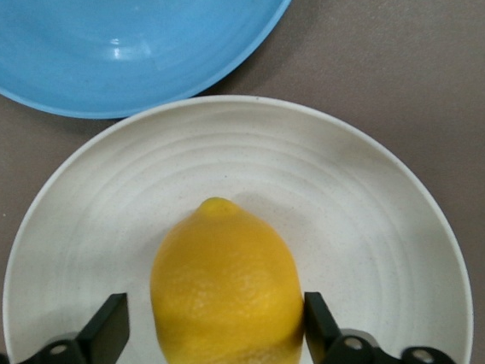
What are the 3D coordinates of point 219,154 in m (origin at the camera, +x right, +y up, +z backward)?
(-0.011, 0.014, -0.164)

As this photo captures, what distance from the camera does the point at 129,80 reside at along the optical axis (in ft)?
0.526

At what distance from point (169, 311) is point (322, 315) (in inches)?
2.32

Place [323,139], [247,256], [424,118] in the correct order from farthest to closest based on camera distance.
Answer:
[424,118], [323,139], [247,256]

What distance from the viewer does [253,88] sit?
169 millimetres

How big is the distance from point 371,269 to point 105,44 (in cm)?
17.8

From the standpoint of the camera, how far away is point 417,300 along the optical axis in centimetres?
16.1

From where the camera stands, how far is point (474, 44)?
6.41 inches

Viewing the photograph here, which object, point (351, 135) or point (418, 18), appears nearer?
point (351, 135)

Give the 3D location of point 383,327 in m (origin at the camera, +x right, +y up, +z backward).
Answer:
(0.073, -0.075, -0.171)

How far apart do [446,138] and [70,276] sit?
0.676 feet

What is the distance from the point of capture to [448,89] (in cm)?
16.6

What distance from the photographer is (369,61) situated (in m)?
0.166

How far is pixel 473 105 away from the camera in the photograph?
0.547 ft

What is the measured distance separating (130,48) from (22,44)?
2.02 inches

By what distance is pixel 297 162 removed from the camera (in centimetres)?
16.1

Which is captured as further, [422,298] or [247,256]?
[422,298]

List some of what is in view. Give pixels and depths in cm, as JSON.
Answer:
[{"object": "lemon", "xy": [225, 292], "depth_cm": 12.0}]
